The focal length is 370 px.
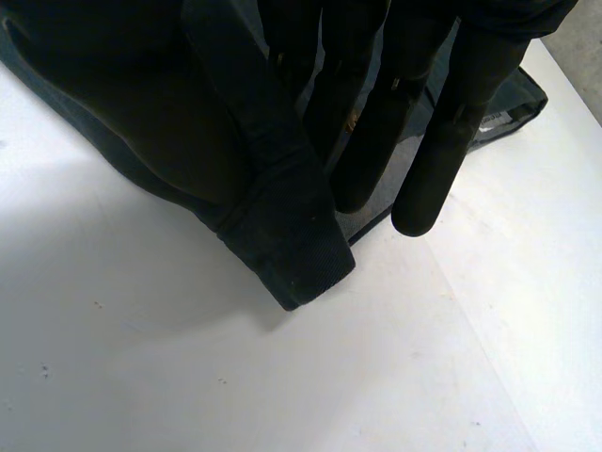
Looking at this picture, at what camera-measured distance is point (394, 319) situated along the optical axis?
180 mm

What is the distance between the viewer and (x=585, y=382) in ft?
0.808

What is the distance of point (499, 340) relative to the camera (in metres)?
0.216

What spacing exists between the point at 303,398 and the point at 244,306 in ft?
0.138

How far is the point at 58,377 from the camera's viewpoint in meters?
0.110

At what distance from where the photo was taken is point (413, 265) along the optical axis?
20.2 centimetres

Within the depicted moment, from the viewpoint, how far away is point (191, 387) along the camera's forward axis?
0.125 m

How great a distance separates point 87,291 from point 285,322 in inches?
2.86

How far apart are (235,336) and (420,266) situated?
0.376ft

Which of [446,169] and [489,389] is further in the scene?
[489,389]

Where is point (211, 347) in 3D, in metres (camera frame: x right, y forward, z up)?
(-0.031, 0.133, -0.045)

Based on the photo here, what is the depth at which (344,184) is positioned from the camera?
0.132m

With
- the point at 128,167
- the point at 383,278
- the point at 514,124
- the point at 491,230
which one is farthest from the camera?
the point at 514,124

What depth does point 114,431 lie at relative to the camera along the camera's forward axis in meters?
0.111

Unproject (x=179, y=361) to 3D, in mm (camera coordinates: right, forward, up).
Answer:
(-41, 126, -47)

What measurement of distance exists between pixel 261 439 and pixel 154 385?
4.2 cm

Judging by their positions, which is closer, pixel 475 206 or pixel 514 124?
pixel 475 206

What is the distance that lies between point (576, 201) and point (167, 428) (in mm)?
409

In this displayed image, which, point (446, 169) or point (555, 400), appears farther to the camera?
point (555, 400)

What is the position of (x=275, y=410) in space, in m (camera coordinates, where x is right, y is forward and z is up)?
(-0.008, 0.135, -0.069)

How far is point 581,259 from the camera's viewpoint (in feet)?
1.030

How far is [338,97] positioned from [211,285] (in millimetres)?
84

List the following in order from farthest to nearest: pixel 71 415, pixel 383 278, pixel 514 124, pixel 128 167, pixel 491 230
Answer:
pixel 514 124, pixel 491 230, pixel 383 278, pixel 128 167, pixel 71 415
